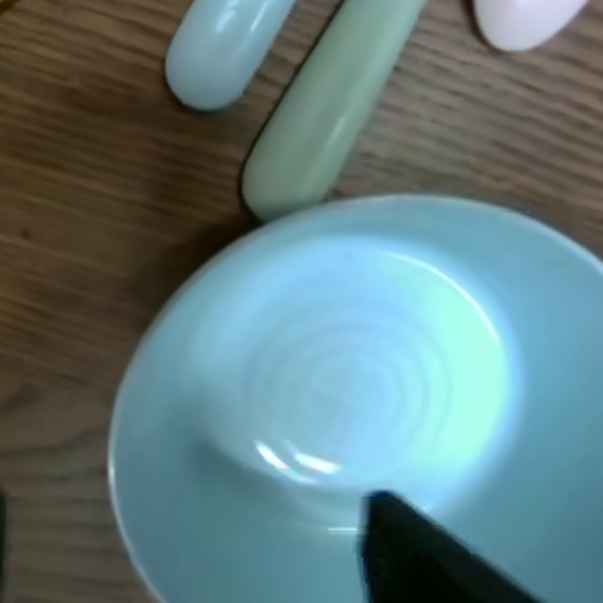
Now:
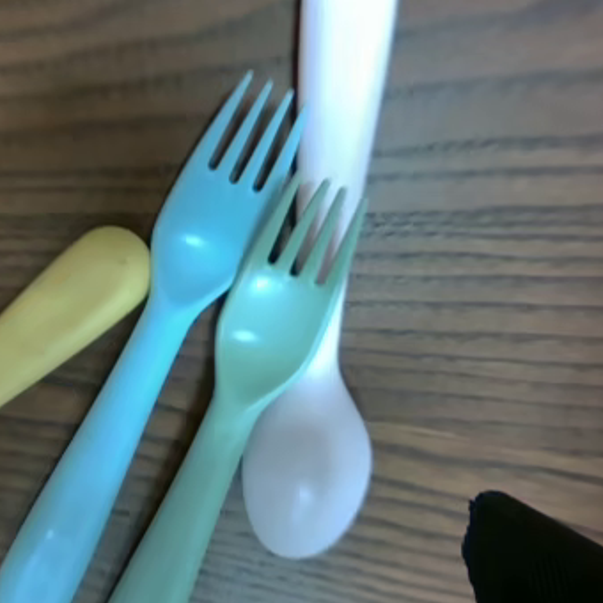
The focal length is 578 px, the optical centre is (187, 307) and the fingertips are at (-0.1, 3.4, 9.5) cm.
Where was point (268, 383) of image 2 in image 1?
out of view
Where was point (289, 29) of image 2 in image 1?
out of view
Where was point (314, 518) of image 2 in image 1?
out of view
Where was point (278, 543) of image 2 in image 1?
[500, 30]
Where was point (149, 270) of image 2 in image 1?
out of view
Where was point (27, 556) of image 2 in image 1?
[207, 20]
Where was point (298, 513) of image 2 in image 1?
out of view
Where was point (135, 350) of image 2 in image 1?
out of view
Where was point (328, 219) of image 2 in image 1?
out of view
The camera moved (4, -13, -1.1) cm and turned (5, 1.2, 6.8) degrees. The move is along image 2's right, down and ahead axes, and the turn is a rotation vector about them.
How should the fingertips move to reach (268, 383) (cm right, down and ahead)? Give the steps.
In image 1: out of view, so can't triangulate
Estimated depth: about 14.6 cm
Right of the camera = (x - centre x) * depth / focal length = (268 - 187) * 14.6 / 578 = 2.0 cm
Down from the camera = (y - centre y) * depth / focal length = (383 - 307) * 14.6 / 578 = 1.9 cm
Offset = (right, down, depth) - fingertips = (2.0, 1.9, 14.6) - (-0.1, 3.4, 9.5) = (2.1, -1.5, 5.1) cm
Between the fingers? no
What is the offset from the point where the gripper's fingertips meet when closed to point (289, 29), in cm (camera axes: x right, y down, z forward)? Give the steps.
In image 1: out of view, so can't triangulate
Estimated depth: about 14.1 cm
Right of the camera = (x - centre x) * depth / focal length = (289 - 187) * 14.1 / 578 = 2.5 cm
Down from the camera = (y - centre y) * depth / focal length = (29 - 307) * 14.1 / 578 = -6.8 cm
Offset = (right, down, depth) - fingertips = (2.5, -6.8, 14.1) - (-0.1, 3.4, 9.5) = (2.6, -10.2, 4.6) cm
Between the fingers? no
